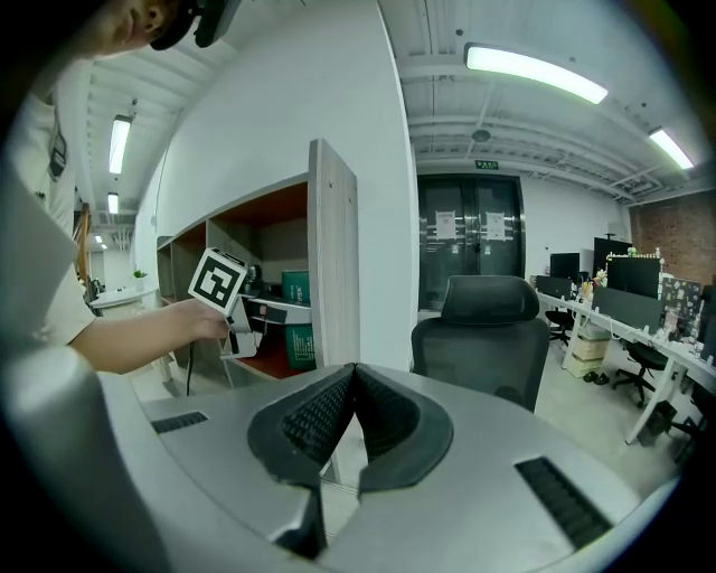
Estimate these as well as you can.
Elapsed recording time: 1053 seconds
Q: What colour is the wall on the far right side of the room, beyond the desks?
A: The wall on the far right is reddish-brown.
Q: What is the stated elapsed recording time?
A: The stated elapsed recording time is 1053 seconds.
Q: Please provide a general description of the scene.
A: The photo shows an office with white walls, ceiling lights, a dark double door and a row of desks with monitors on the right. On the left, a person extends an arm, with a device bearing a black-and-white square marker at the hand, in front of an open shelving unit. A dark office chair stands near the centre, beyond the gripper in the foreground.
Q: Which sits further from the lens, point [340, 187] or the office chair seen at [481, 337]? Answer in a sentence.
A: Of the office chair seen at [481, 337] and point [340, 187], the more distant from the viewpoint is the office chair seen at [481, 337].
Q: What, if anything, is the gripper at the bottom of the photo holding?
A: The gripper is not holding anything.
